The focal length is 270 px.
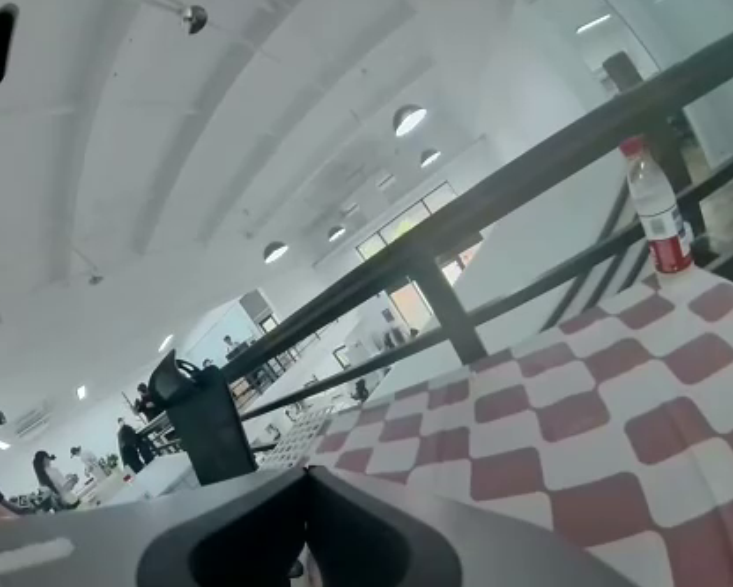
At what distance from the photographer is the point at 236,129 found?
3297mm

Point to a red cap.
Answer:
(631, 147)

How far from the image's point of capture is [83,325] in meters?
2.908

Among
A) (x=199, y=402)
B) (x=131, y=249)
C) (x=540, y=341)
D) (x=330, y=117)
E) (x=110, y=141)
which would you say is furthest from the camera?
(x=330, y=117)

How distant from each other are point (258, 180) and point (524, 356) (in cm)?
504.7

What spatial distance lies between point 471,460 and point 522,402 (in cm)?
11.9

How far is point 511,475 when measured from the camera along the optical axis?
258mm

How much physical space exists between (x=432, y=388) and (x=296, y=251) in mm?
6160

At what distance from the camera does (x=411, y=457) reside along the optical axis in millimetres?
380

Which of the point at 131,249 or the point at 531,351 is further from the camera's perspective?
the point at 131,249

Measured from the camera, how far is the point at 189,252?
4.421 meters

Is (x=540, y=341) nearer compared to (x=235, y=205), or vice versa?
(x=540, y=341)

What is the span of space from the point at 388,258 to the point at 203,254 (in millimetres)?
5242

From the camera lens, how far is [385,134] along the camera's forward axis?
5279 mm

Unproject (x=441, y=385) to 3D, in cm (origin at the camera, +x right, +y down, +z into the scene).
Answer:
(16.1, 18.6, 53.8)

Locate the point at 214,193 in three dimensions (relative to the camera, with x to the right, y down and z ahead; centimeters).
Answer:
(-246.7, -178.9, 398.6)

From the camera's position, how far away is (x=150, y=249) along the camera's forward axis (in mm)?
3828

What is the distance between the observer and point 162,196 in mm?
3247
